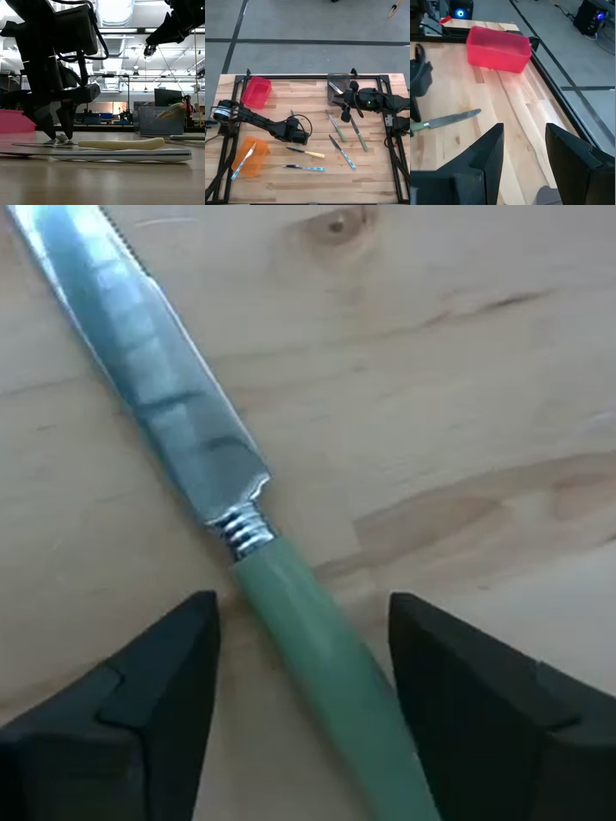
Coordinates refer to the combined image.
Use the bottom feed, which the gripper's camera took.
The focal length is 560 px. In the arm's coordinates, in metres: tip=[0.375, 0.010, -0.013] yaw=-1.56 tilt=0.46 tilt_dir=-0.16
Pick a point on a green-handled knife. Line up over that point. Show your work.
Green-handled knife: at (320, 653)
Going straight down, the gripper lands at: (304, 614)
Offset right in the picture ≈ 0.001 m
Offset up in the picture ≈ -0.007 m
Picture right, in the arm's axes = (cos(yaw), sin(yaw)) = (cos(-1.56), sin(-1.56)) = (0.011, -1.000)
Picture up, in the arm's axes = (-sin(yaw), cos(yaw)) = (1.000, 0.011)
Move = offset right × picture right + offset up × picture up = 0.001 × (0.011, -1.000) + (-0.007) × (1.000, 0.011) = (-0.007, -0.001) m
Goal = tip + move = (0.375, 0.010) + (-0.007, -0.001) = (0.368, 0.009) m
Length of the move = √((-0.007)² + (-0.001)²) = 0.007 m
Lined up already (within 0.02 m)? 0.007 < 0.02, so yes
